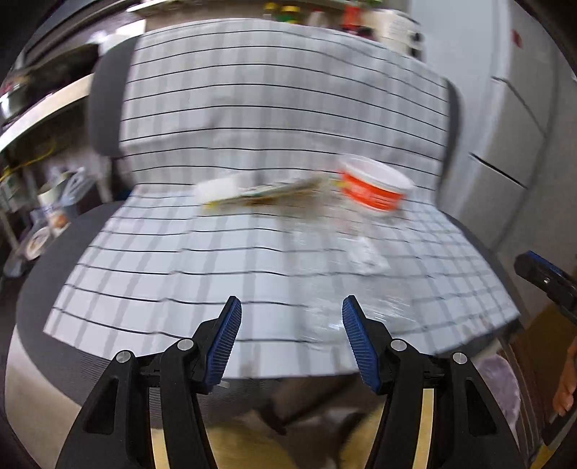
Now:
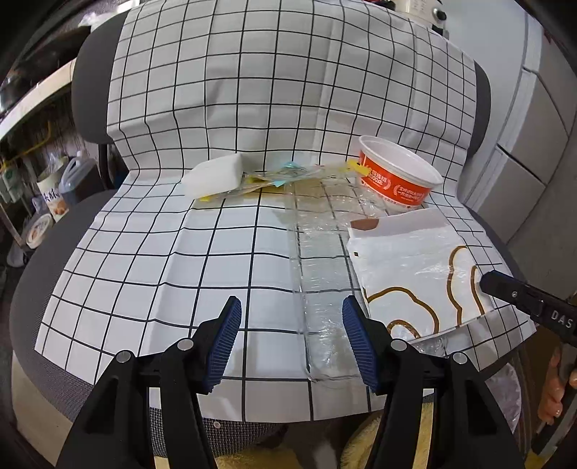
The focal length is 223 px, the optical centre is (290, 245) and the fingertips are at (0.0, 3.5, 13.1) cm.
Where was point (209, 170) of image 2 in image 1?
[213, 184]
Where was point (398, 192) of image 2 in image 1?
[374, 199]
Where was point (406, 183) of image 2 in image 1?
[380, 191]
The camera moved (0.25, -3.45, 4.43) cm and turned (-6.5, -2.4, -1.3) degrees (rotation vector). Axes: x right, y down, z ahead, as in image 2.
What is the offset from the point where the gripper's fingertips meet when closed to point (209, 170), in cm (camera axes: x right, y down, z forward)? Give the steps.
Match in image 1: (213, 184)
Lens distortion: small
Without the rotation = (213, 184) rotated by (6.5, 2.4, 1.3) degrees = (222, 155)
Parallax in y = 155 - 170 = -15 px
Pixels from centre = 155 - 245 = -90 px
Depth = (focal length · move down - pixels from centre · move ahead) / parallax = (223 · (-3.45) - (-90) · 4.43) / (-15) = (-769.35 - (-398.7)) / (-15) = -370.65 / (-15) = 24.7 cm
Right of the camera ≈ -9.9 cm
Down from the camera ≈ -9.1 cm
Offset = (right, down, depth) - fingertips = (-9.9, -9.1, 24.7) - (0.0, 3.5, 13.1) = (-9.9, -12.6, 11.6) cm
Between the fingers? no
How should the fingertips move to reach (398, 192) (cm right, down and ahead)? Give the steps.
Match in image 1: (374, 199)
Lens distortion: too large to triangulate
Depth ≈ 27.0 cm
Right of the camera ≈ 14.6 cm
Down from the camera ≈ -7.3 cm
Offset = (right, down, depth) - fingertips = (14.6, -7.3, 27.0) - (0.0, 3.5, 13.1) = (14.6, -10.8, 13.9) cm
Between the fingers? no
